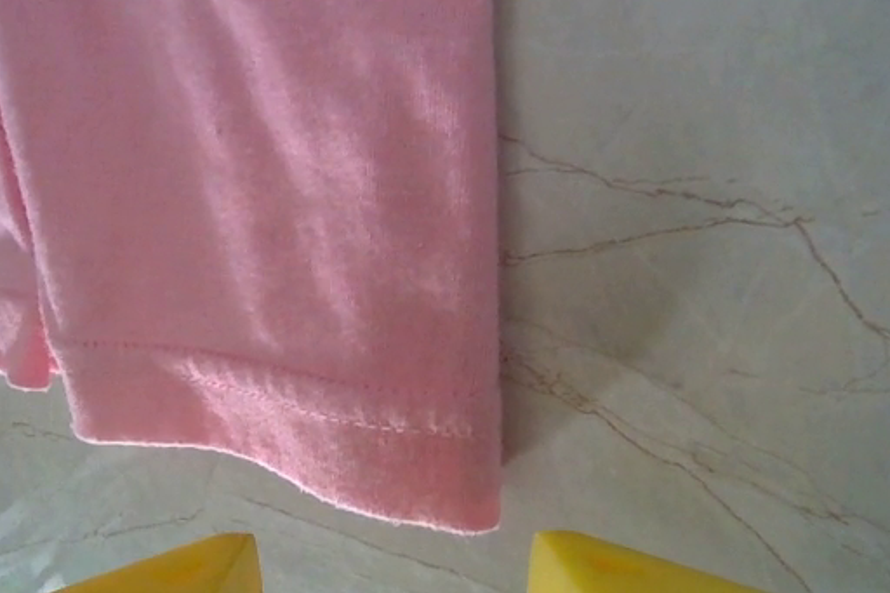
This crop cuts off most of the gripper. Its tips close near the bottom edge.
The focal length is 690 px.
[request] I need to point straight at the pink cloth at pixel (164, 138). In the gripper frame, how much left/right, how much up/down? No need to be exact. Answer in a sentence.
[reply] In the gripper's own frame, pointing the fingers straight at the pink cloth at pixel (164, 138) calls for a shift of 4 centimeters left and 4 centimeters up.
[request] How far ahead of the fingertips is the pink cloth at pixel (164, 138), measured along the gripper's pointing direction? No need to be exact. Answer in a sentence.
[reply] The approach-axis offset between the TCP and the pink cloth at pixel (164, 138) is 6 centimeters.
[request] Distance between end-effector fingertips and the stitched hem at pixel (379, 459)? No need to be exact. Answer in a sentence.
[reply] Right now, the stitched hem at pixel (379, 459) is 2 centimeters from the gripper tips.
